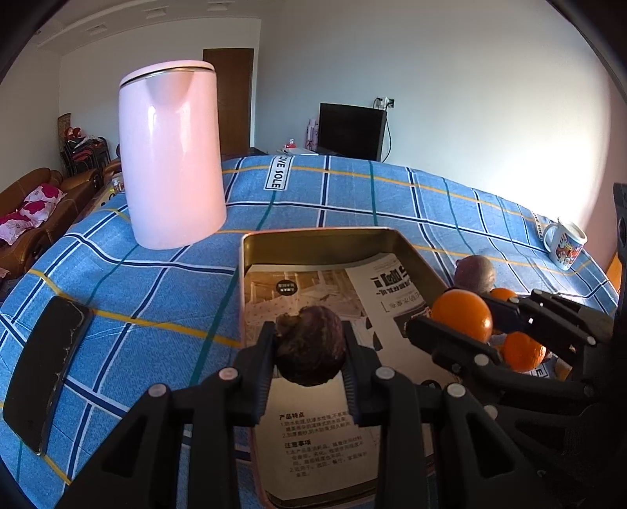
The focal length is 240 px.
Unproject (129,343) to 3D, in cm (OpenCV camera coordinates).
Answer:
(-13.9, 6.0, 14.4)

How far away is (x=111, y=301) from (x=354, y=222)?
0.313 m

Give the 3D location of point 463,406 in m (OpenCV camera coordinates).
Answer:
(0.050, 0.044, 0.055)

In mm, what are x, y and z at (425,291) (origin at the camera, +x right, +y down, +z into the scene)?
(103, 20, 189)

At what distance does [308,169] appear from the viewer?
37.7 centimetres

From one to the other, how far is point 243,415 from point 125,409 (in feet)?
0.389

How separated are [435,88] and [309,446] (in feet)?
5.614

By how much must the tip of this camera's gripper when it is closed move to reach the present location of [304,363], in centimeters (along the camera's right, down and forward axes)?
(-0.1, 0.4, -3.9)

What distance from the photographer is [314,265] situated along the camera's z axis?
0.783ft

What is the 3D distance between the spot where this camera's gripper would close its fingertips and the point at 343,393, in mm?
54

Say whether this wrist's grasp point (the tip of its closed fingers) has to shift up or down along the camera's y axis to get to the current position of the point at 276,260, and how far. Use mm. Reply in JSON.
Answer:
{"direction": "up", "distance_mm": 42}

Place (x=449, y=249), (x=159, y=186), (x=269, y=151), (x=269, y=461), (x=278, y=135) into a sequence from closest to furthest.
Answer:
1. (x=269, y=461)
2. (x=159, y=186)
3. (x=449, y=249)
4. (x=278, y=135)
5. (x=269, y=151)

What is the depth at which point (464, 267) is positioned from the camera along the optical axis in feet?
0.690

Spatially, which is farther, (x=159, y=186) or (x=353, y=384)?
(x=159, y=186)

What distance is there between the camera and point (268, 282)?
21.4 centimetres

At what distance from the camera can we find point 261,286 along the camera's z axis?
0.210 metres

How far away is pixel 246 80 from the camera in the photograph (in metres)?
3.110

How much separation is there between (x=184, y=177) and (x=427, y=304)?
27.5 cm

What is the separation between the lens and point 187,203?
9.50 inches

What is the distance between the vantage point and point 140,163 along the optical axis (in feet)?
0.629

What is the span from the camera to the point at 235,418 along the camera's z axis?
0.063m

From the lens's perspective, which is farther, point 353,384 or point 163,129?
point 163,129

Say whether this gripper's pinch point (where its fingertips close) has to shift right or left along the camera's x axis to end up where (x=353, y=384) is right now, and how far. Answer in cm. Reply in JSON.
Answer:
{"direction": "right", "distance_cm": 1.7}

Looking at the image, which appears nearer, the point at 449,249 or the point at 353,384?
the point at 353,384

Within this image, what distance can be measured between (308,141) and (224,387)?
2.548 metres

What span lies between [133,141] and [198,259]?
6.04 inches

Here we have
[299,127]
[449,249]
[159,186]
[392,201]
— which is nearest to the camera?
[159,186]
